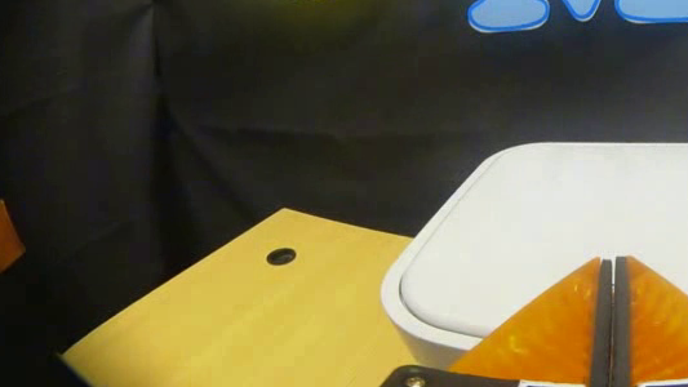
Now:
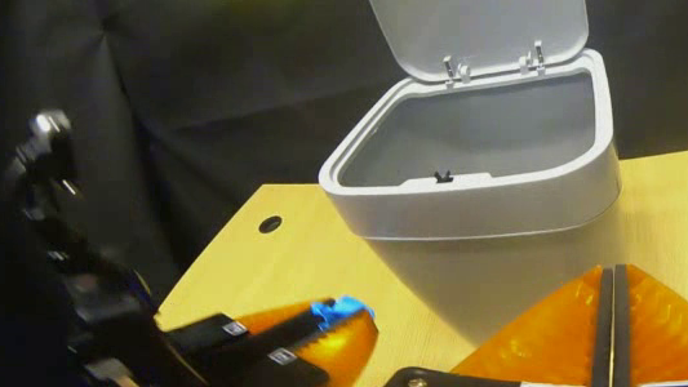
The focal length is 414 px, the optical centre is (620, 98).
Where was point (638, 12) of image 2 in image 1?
out of view
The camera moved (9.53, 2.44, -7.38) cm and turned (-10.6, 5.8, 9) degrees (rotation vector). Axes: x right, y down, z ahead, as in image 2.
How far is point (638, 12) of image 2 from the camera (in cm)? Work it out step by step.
Same point in image 1: out of view, so can't triangulate
Depth by eye ~ 63.0 cm
